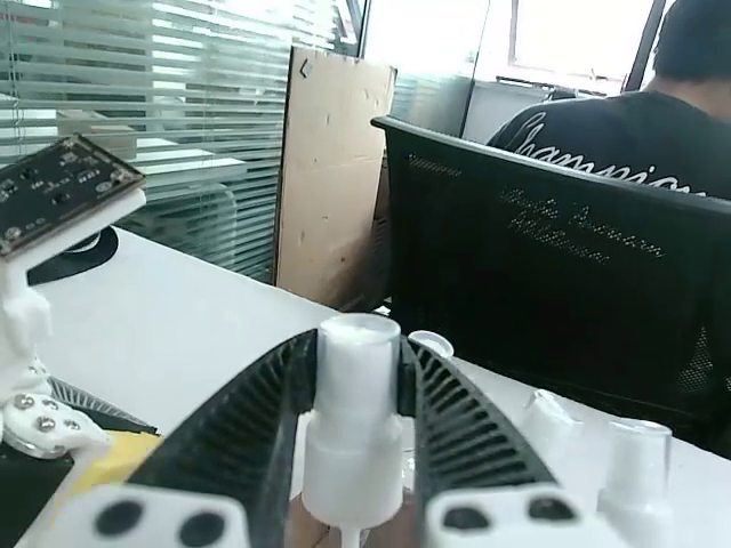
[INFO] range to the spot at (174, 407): 39.6 cm
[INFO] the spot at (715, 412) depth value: 54.2 cm
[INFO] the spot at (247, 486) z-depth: 8.5 cm
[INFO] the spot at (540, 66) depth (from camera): 257.6 cm
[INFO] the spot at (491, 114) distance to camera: 259.4 cm
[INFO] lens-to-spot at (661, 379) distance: 55.1 cm
